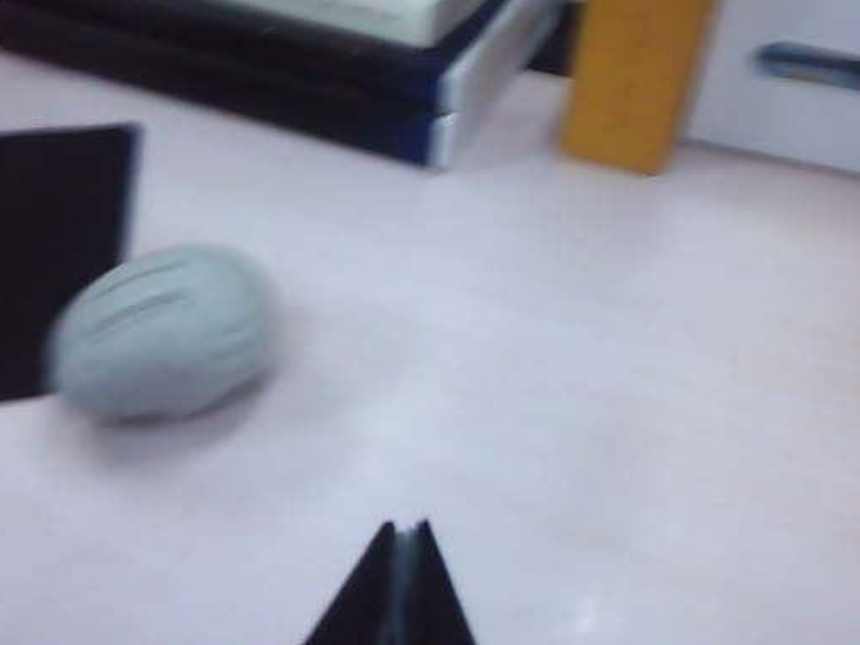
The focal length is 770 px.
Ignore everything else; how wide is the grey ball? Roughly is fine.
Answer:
3 in
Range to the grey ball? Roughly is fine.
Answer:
10 in
